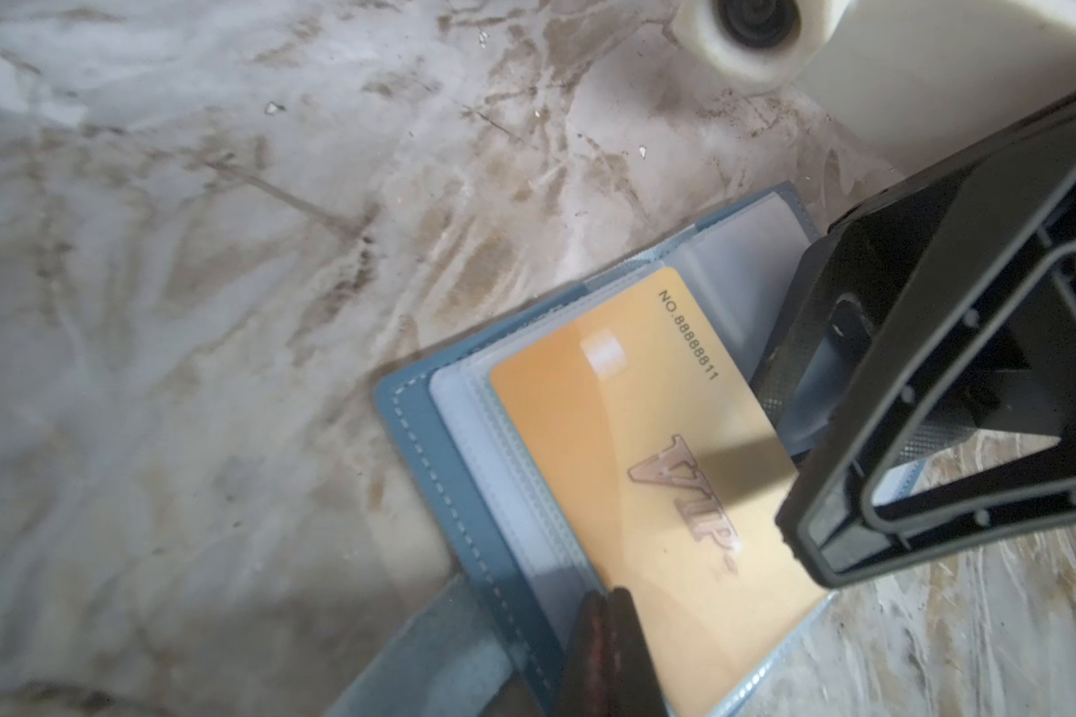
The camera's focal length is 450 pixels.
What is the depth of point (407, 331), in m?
0.107
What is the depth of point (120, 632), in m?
0.076
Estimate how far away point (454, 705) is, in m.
0.088
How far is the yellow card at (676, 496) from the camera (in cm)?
10.7
